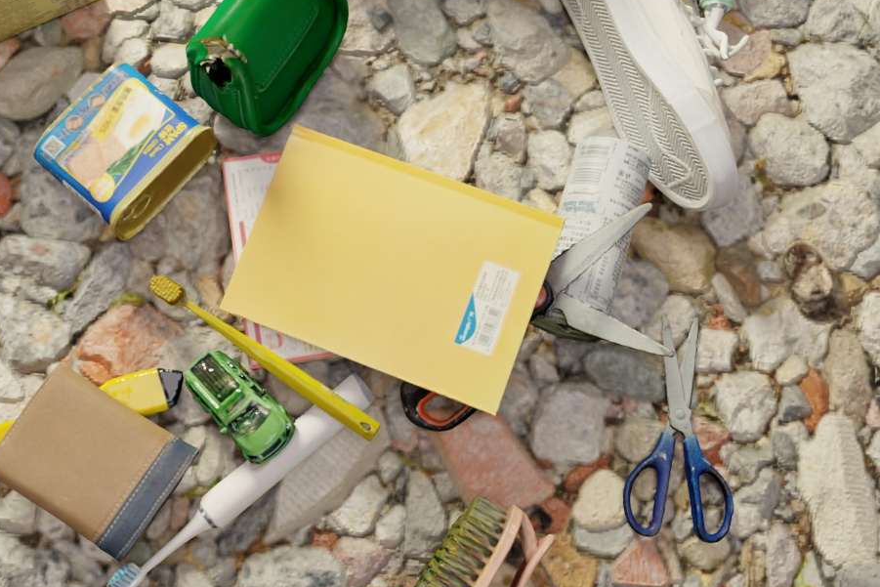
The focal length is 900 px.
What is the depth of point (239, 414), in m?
0.606
